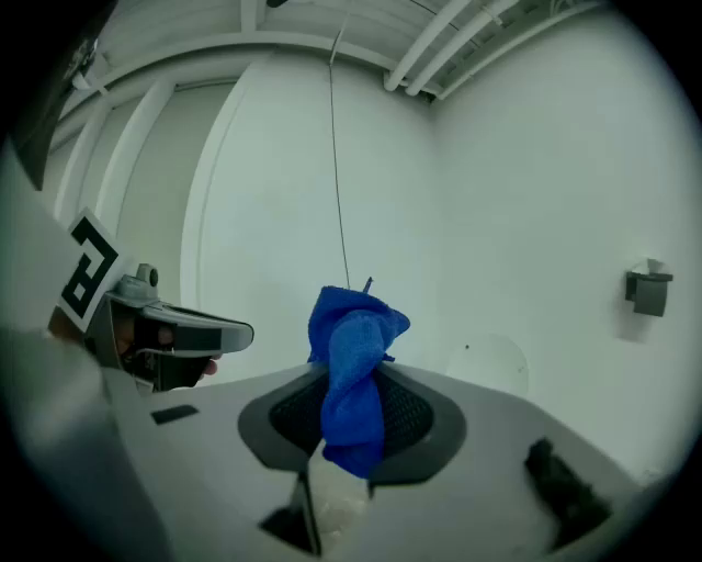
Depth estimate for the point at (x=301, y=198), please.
I'd estimate 0.718 meters.
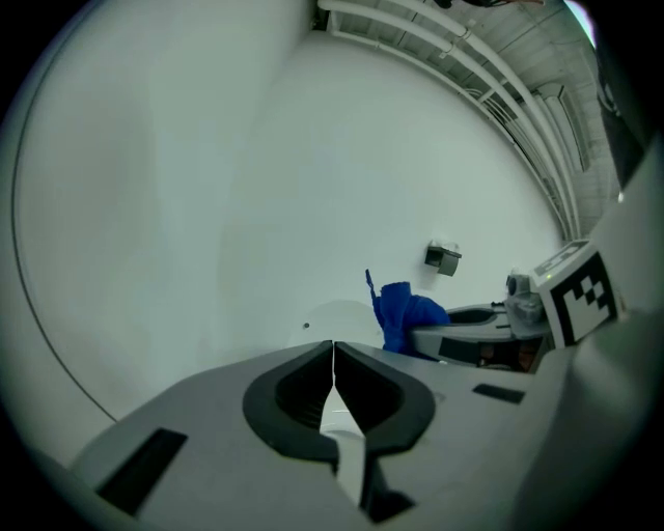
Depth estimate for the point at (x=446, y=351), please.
I'd estimate 0.105 meters.
